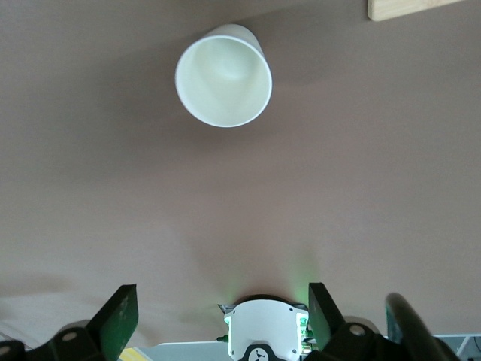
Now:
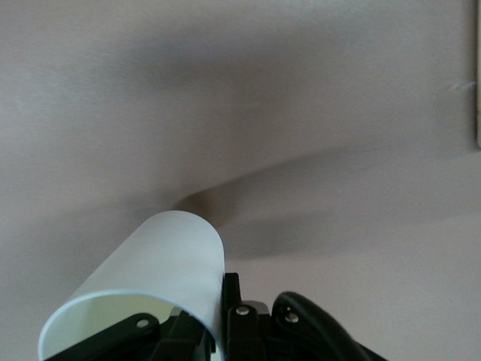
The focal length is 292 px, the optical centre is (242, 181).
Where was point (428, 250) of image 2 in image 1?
[341, 89]
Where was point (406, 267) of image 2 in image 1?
[328, 101]
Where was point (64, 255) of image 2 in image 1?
[106, 88]
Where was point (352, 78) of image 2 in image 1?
out of view
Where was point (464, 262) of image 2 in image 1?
[361, 98]
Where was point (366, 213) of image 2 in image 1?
[305, 60]
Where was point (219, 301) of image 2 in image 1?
on the gripper
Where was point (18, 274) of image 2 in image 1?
[70, 104]
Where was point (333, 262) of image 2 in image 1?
[285, 96]
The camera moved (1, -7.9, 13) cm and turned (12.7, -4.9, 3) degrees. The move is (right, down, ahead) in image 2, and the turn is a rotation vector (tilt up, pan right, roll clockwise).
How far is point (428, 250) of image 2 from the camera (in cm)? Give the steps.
In image 1: (341, 89)
Lens distortion: small
Corrected for the turn = (341, 89) rotated by (-12.7, 4.9, -3) degrees = (361, 149)
Parallax in y = 149 - 250 = -101 px
Pixels from centre = 149 - 181 = -32 px
Depth = (focal length × move down - pixels from centre × move ahead) / parallax = (292 × (-7.9) - (-32) × 13) / (-101) = (-2306.8 - (-416)) / (-101) = -1890.8 / (-101) = 18.7 cm
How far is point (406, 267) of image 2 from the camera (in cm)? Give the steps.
In image 1: (328, 101)
Lens distortion: small
Corrected for the turn = (328, 101) rotated by (-12.7, 4.9, -3) degrees = (350, 161)
Parallax in y = 161 - 267 = -106 px
Pixels from centre = 161 - 181 = -20 px
Depth = (focal length × move down - pixels from centre × move ahead) / parallax = (292 × (-7.9) - (-20) × 13) / (-106) = (-2306.8 - (-260)) / (-106) = -2046.8 / (-106) = 19.3 cm
